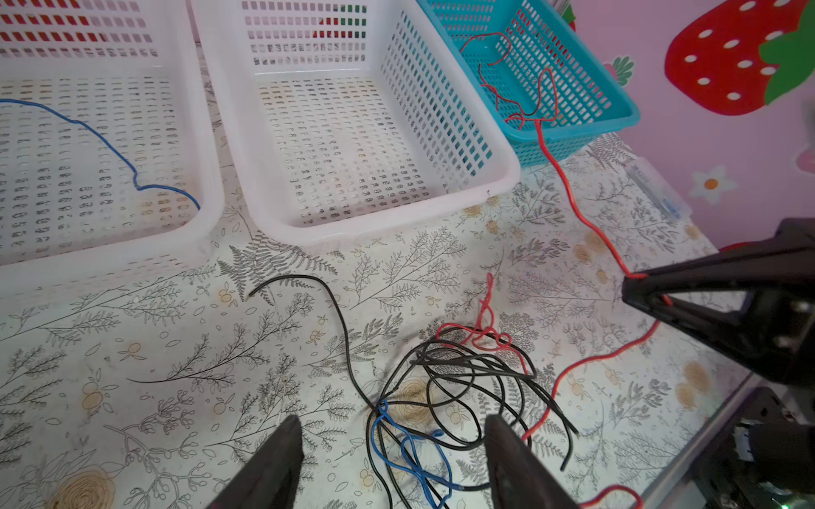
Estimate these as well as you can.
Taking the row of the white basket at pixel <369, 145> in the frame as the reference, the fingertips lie below it.
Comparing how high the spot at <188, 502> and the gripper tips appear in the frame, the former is lower.
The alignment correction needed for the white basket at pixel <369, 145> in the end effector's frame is 3 centimeters left and 5 centimeters up.
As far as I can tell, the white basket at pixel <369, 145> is 39 centimeters from the camera.
